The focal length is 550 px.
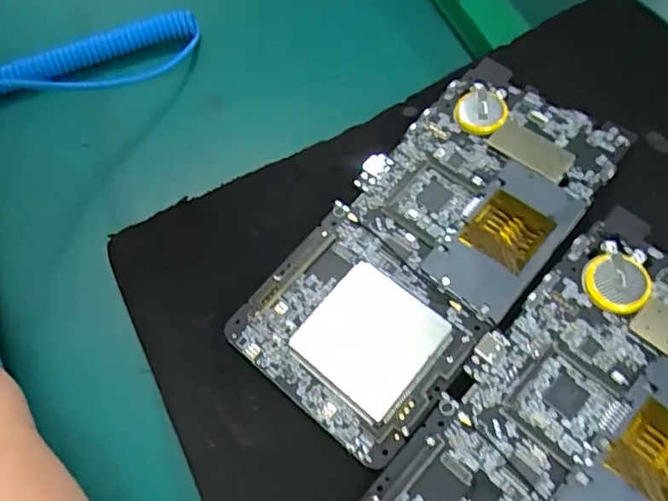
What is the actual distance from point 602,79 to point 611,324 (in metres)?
0.137

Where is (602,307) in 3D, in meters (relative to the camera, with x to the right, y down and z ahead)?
(0.088, 0.019, 0.179)

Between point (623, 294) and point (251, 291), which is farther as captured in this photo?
point (251, 291)

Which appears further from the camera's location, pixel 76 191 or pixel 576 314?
pixel 76 191

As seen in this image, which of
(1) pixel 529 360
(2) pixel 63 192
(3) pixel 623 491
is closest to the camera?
(3) pixel 623 491

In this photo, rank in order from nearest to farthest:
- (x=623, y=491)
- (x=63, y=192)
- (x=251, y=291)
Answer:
(x=623, y=491), (x=251, y=291), (x=63, y=192)

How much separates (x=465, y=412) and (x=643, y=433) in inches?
2.00

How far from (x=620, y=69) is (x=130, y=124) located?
0.749 ft

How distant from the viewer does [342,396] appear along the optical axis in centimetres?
18.0

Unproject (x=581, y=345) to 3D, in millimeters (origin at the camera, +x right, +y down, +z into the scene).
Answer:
(79, 30, 175)

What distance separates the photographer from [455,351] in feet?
0.589

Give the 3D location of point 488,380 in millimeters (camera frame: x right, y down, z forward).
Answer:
(49, 41, 174)

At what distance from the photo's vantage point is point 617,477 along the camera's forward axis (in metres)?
0.155

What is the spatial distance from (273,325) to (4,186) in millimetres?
146

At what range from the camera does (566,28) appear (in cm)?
24.0

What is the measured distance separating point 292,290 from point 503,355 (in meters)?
0.075

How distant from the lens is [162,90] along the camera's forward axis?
257 millimetres

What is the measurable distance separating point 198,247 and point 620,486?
161mm

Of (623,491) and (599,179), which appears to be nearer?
(623,491)

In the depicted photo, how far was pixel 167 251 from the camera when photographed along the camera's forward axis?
0.215 metres

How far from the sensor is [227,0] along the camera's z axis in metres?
0.411

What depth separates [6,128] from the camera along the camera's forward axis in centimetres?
25.1

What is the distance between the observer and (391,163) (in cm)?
21.3
